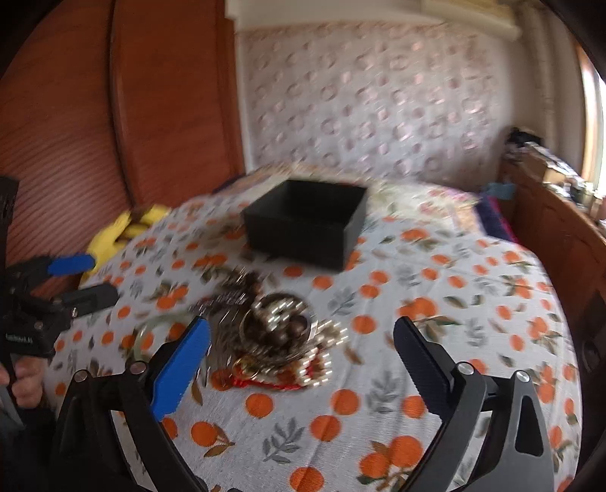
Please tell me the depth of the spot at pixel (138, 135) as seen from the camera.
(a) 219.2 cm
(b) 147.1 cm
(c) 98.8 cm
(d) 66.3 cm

d

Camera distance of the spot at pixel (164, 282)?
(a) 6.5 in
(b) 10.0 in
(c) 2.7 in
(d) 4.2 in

b

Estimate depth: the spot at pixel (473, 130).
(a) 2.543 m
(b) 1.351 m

b

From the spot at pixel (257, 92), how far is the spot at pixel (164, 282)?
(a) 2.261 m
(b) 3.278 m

a

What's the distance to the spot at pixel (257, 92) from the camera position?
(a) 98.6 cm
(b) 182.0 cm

b

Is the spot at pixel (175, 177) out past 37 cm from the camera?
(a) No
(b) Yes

b

